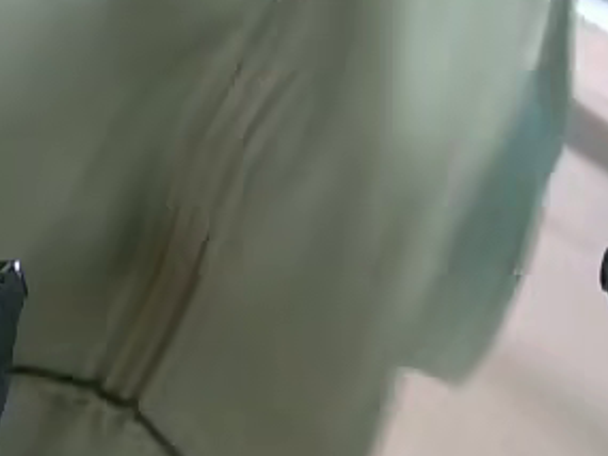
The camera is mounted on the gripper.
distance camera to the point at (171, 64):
11.4 cm
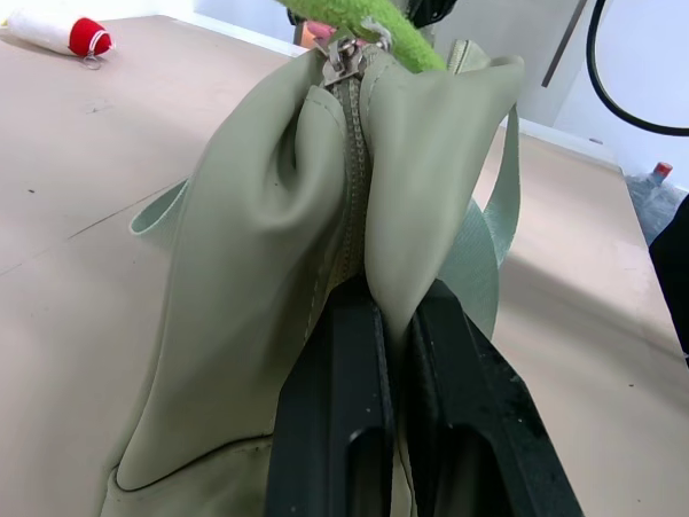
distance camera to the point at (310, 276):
8.9 cm
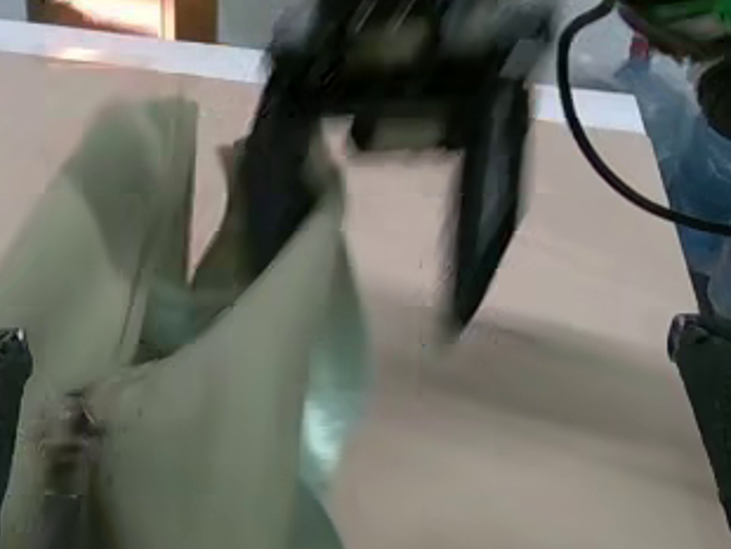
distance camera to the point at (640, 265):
56.3 cm
